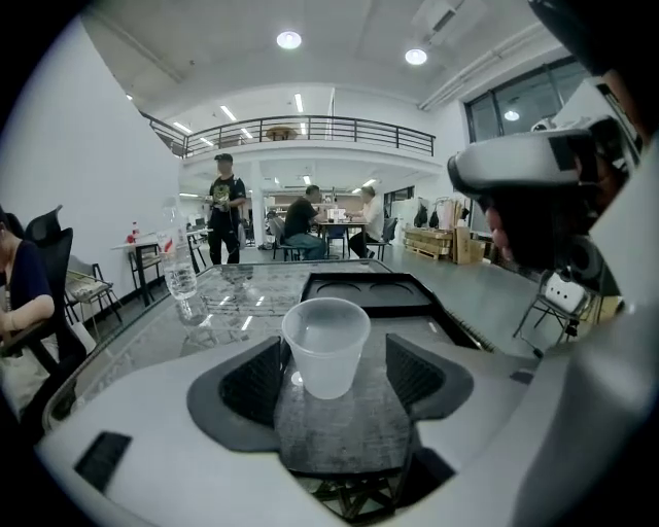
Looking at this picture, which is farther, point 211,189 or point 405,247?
point 405,247

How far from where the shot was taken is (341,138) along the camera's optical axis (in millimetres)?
3609

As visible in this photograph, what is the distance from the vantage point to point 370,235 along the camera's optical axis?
89.43 inches

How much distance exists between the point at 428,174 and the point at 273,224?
497.4 centimetres

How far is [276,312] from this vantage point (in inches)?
10.85

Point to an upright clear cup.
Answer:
(325, 345)

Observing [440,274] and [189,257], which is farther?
[440,274]

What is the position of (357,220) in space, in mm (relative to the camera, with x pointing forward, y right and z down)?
(2016, 348, -571)

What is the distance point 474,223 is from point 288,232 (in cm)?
446.0

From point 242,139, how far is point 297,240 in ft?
13.24

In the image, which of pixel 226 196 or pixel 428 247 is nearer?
pixel 226 196

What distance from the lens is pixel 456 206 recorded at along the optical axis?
3.16m

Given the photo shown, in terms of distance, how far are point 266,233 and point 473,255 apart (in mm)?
5255

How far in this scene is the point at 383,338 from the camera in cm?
19.4

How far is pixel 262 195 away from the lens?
11.826 feet

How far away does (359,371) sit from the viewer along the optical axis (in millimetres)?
150

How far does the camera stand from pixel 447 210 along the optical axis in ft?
10.80

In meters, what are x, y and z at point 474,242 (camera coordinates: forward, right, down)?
(2.795, 3.238, -0.481)
